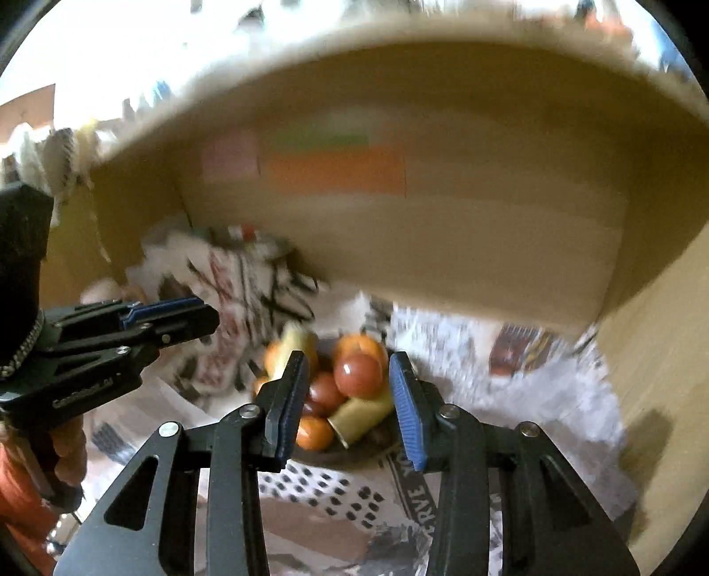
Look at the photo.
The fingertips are 16.4 cm off the shelf.
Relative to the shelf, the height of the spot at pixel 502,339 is 2.0 cm.
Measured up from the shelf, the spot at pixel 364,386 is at 6.6 cm.
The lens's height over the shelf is 25.9 cm.
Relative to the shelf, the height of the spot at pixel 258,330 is 2.2 cm.
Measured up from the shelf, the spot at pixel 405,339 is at 0.0 cm.
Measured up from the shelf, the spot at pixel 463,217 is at 18.3 cm.
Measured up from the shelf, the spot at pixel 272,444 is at 19.2 cm.
